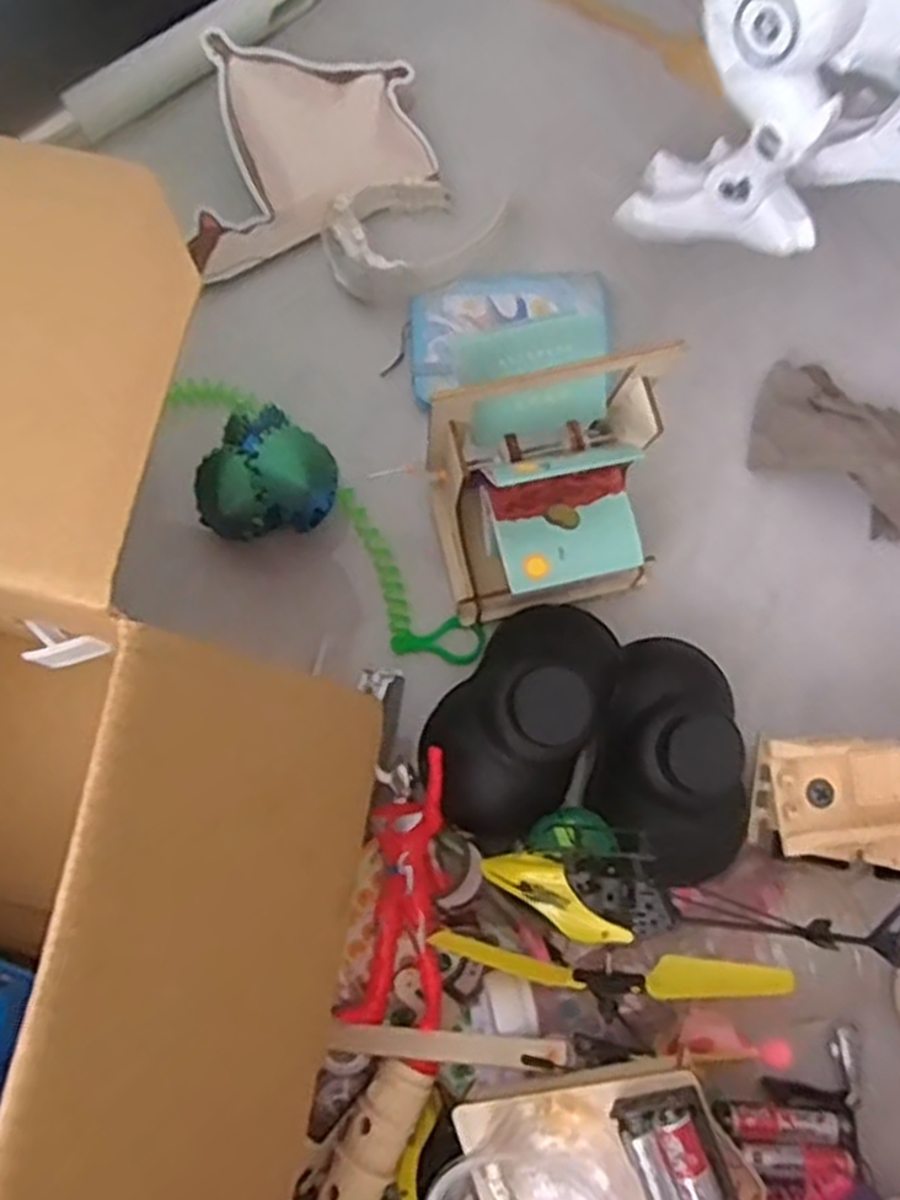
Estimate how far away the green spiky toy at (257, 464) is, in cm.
47.2
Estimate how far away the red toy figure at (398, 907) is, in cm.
42.5
